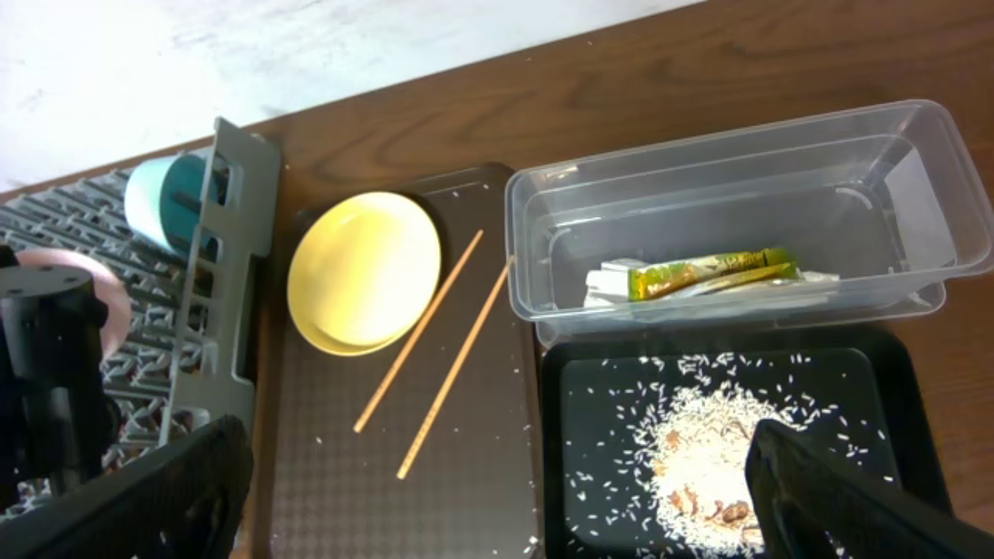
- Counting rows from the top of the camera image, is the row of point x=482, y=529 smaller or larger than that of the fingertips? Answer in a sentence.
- The row number is larger for point x=482, y=529.
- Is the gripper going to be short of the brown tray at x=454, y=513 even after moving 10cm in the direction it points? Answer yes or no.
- yes
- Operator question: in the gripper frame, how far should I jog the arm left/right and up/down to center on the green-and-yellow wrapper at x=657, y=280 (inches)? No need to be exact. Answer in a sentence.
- The in-plane displacement from the gripper axis to the green-and-yellow wrapper at x=657, y=280 amounts to 5in to the right and 4in down.
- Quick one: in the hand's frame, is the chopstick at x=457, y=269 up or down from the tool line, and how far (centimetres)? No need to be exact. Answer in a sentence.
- The gripper's vertical error to the chopstick at x=457, y=269, expressed in its own frame, is 14cm down.
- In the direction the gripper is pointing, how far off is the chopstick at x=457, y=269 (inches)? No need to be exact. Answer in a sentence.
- The forward distance from the fingertips along the tool axis to the chopstick at x=457, y=269 is 16in.
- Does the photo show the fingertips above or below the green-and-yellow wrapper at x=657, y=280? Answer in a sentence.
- In the photo, the fingertips are below the green-and-yellow wrapper at x=657, y=280.
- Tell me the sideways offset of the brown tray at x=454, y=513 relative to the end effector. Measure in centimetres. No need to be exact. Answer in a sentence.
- The left/right gap between the gripper fingers and the brown tray at x=454, y=513 measures 4cm to the left.
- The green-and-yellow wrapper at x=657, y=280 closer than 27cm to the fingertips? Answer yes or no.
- no
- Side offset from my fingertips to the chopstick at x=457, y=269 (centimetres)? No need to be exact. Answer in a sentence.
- The lateral offset of the chopstick at x=457, y=269 from the gripper fingertips is 4cm to the left.
